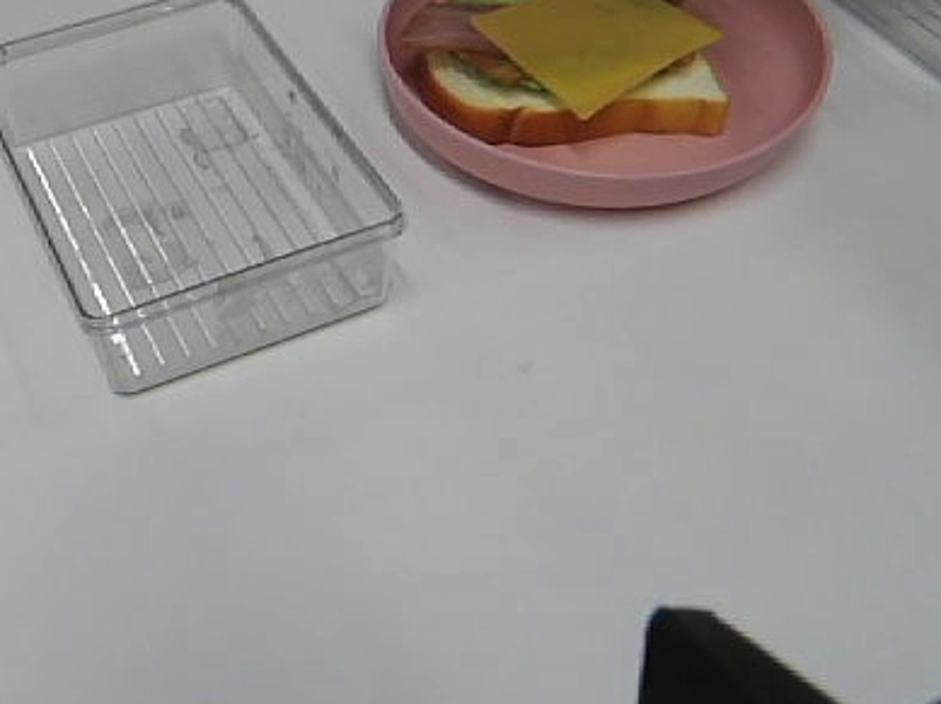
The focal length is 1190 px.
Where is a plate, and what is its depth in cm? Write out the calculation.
Position in the image: (770, 56)
Opposite edges: (380, 62), (830, 62)
Size in the image = 830 - 380 = 450 px
Real size ≈ 20.5 cm
Depth = focal length × real size / size in the image = 1190 × 20.5 / 450 = 54.2 cm
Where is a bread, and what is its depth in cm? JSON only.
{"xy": [683, 97], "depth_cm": 54.5}
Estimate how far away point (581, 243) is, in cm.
52.0
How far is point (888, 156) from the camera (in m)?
0.550
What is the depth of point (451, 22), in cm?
58.2
